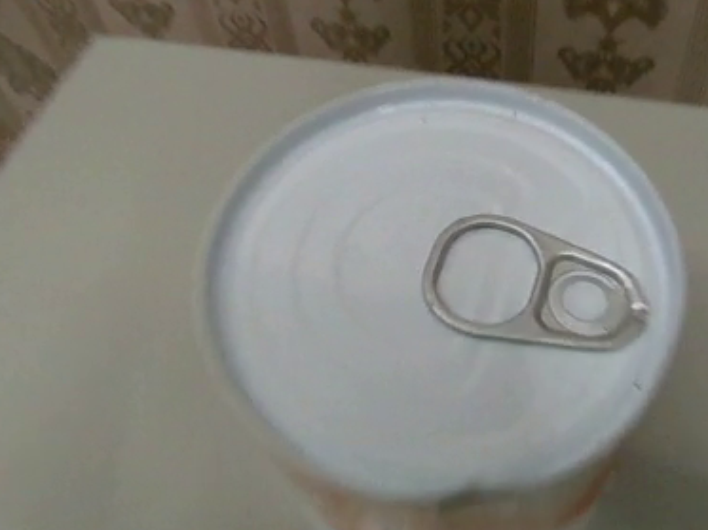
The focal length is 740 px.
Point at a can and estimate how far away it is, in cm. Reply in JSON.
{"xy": [447, 403], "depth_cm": 10.4}
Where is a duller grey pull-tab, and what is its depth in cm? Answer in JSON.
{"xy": [547, 321], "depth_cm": 11.0}
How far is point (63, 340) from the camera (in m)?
0.189
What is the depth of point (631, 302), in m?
0.109
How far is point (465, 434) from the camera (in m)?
0.101
